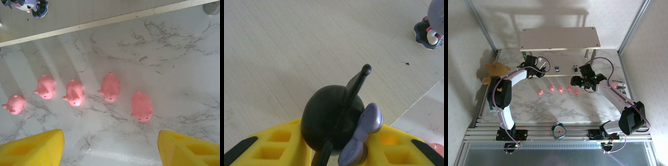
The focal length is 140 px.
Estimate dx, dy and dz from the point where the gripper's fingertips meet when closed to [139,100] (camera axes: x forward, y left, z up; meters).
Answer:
(0.109, -0.044, 0.011)

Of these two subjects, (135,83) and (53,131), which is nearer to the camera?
(53,131)

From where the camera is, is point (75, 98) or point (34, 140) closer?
point (34, 140)

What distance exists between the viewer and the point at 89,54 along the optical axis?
0.844ft

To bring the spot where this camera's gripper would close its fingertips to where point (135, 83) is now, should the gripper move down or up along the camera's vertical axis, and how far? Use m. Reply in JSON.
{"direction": "up", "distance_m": 0.038}

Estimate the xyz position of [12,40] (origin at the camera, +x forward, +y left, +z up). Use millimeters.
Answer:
(237, 172, 76)

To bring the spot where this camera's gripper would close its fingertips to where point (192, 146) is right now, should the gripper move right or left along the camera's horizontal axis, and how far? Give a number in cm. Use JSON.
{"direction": "right", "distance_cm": 4.2}

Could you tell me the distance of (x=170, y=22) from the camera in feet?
0.70

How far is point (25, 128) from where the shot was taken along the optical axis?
1.008 feet

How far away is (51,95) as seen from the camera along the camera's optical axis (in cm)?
27.4

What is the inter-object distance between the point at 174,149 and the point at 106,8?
17.6 centimetres

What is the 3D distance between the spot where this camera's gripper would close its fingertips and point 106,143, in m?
0.17

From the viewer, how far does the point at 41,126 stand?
29.2 cm

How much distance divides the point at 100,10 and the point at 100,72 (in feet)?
0.34

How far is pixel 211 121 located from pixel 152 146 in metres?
0.09

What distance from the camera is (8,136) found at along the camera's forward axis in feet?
1.06

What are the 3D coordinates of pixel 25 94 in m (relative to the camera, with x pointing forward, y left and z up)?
(0.308, 0.193, -0.023)

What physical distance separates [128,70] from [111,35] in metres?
0.07

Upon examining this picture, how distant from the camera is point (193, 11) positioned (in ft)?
0.67

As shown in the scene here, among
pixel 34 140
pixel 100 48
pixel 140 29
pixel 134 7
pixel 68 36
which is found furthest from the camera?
pixel 68 36

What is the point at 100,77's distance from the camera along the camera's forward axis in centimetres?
24.9

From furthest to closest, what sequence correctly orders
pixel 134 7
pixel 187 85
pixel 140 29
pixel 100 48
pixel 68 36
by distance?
pixel 68 36
pixel 100 48
pixel 140 29
pixel 187 85
pixel 134 7

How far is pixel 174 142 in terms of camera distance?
7.1 centimetres

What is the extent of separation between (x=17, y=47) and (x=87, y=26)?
226 mm

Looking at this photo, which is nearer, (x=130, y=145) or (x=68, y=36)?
(x=130, y=145)

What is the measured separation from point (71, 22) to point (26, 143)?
174mm

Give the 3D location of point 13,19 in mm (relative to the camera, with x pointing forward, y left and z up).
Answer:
(234, 168, 112)
